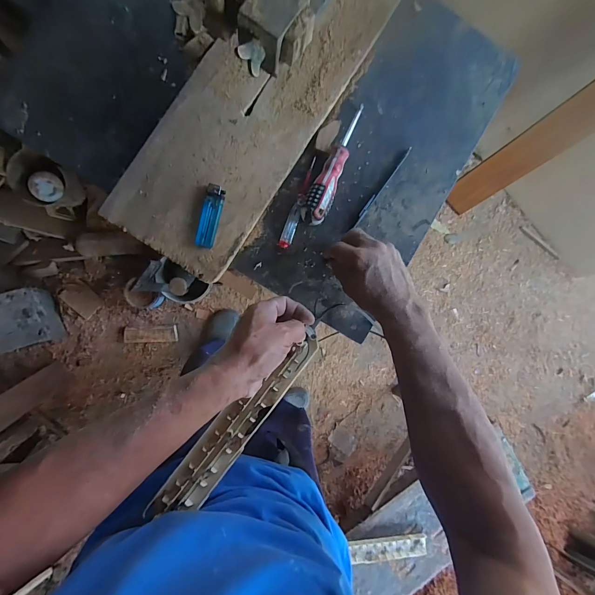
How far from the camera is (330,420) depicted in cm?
136.6

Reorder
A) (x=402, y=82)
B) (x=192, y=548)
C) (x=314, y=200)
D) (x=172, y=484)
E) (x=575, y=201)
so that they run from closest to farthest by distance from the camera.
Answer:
(x=192, y=548)
(x=172, y=484)
(x=314, y=200)
(x=402, y=82)
(x=575, y=201)

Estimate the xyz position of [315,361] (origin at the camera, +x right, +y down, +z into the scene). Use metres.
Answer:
(0.077, 0.267, 1.356)

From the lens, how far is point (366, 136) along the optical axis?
1.533 ft

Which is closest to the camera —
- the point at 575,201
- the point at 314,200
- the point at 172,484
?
the point at 172,484

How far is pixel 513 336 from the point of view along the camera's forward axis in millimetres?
1467

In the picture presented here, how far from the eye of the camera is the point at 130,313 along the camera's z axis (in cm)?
126.8

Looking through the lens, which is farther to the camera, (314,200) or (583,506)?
(583,506)

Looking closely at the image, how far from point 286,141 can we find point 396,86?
19.0cm

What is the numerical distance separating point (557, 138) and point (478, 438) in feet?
4.272

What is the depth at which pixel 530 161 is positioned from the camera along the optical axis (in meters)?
1.210

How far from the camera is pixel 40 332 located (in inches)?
42.86

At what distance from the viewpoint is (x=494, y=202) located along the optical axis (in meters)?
1.459

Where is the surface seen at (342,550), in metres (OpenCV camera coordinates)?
(0.060, 0.335, 0.429)

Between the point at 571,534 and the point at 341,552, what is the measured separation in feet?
4.941

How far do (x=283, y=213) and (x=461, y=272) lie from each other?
1.242 meters

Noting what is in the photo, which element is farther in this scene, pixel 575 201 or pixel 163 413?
pixel 575 201

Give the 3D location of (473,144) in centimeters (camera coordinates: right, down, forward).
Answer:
(26.4, -23.0, 48.5)

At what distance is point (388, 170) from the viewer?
0.468 m

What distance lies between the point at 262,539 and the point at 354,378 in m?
1.128

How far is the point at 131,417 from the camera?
27.9 centimetres

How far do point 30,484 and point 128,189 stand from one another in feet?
1.073

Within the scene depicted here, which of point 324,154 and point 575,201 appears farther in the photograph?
point 575,201
